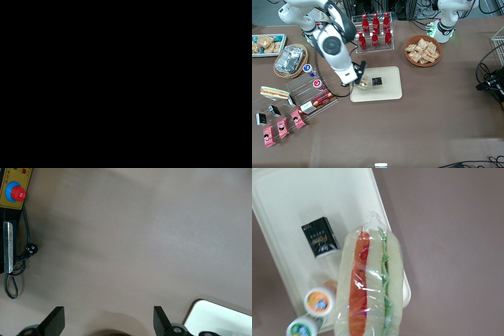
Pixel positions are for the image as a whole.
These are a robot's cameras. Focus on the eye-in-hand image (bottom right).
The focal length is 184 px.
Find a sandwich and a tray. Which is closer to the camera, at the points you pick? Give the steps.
Sandwich: pixel (367, 304), depth: about 12.4 cm
Tray: pixel (282, 199), depth: about 38.5 cm
Depths: 12.4 < 38.5
Answer: sandwich
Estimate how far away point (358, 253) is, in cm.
14.1
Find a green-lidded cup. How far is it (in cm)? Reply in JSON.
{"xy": [300, 332], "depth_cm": 35.3}
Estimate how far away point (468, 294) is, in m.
0.415
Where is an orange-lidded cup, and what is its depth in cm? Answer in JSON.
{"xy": [319, 301], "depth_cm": 33.2}
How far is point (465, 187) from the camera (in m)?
0.374
